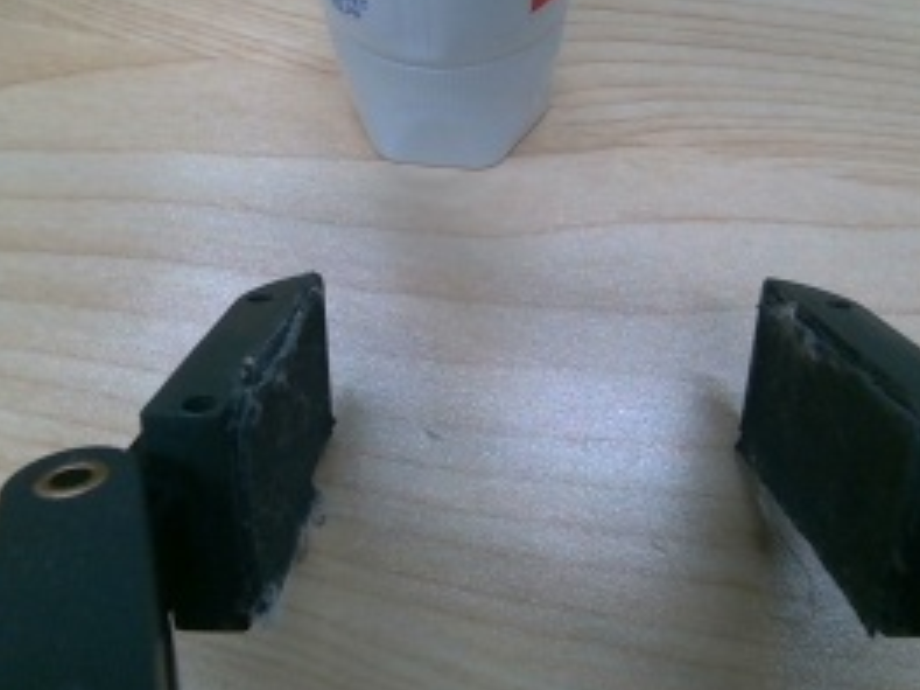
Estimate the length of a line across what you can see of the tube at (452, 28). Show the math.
Physical size ≈ 3.3 cm
Opposite edges: (330, 28), (561, 28)
Size in the image = 561 − 330 = 231 px
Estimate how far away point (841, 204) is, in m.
0.13
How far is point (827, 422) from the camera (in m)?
0.08
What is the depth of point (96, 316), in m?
0.12
